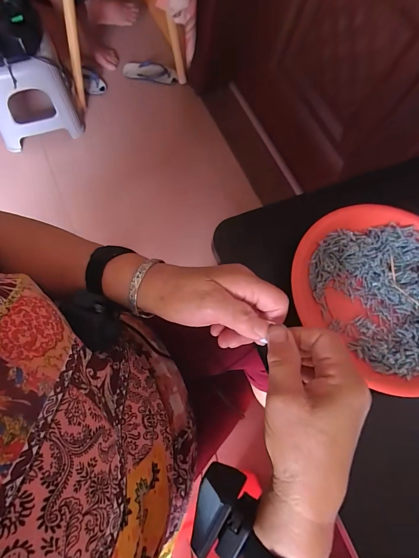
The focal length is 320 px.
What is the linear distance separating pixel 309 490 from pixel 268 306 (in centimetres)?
12.7

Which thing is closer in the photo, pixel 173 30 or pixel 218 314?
pixel 218 314

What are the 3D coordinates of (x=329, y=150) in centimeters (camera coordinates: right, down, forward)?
(38.1, -42.5, 112.4)

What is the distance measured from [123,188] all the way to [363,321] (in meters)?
1.60

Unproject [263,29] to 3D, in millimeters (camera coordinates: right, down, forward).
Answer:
(183, -919, 1218)

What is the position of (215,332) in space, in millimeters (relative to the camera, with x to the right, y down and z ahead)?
(2, 51, 312)

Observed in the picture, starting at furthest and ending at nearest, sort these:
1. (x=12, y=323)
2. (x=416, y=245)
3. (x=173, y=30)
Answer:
1. (x=173, y=30)
2. (x=416, y=245)
3. (x=12, y=323)

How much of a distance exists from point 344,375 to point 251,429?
398mm

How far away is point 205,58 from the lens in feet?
4.17

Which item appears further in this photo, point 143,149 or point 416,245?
point 143,149

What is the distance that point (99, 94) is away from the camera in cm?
137.2

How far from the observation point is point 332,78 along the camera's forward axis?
992 mm

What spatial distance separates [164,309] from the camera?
257 millimetres

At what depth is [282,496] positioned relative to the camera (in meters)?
0.22

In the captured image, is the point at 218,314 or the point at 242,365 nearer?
the point at 218,314

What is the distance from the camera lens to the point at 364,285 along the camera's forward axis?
0.37 meters

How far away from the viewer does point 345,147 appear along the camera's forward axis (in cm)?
106.8

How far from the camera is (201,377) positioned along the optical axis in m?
0.53

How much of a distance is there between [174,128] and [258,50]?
1.512ft

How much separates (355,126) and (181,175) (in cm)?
86.8

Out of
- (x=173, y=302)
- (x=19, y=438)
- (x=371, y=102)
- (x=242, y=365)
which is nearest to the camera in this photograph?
(x=19, y=438)

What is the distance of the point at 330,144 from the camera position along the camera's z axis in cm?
111.2

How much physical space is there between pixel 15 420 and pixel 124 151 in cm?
160.2
